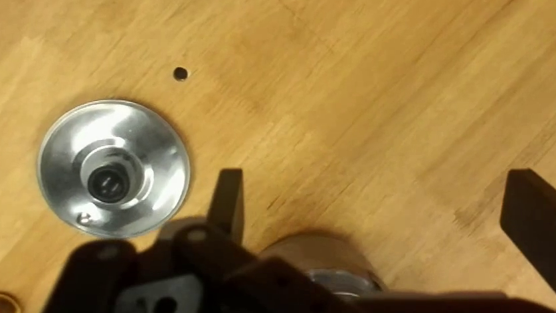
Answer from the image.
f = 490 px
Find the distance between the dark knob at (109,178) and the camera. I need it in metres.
~0.300m.
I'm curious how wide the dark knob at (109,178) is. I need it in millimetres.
~24mm.
